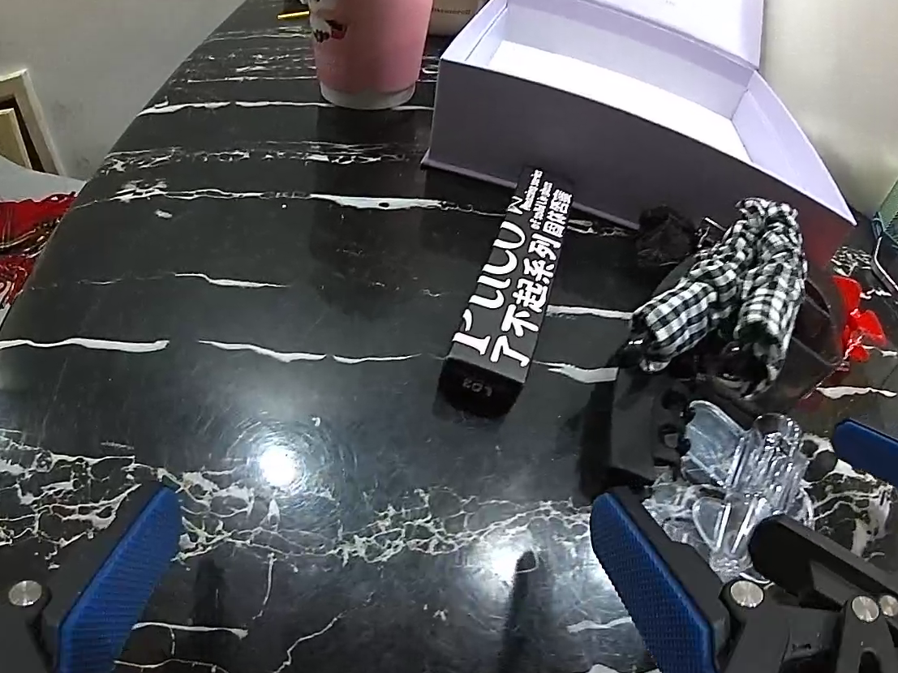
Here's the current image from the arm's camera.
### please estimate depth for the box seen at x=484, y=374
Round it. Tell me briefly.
From where the picture was taken, the box seen at x=484, y=374 is about 15 cm away.

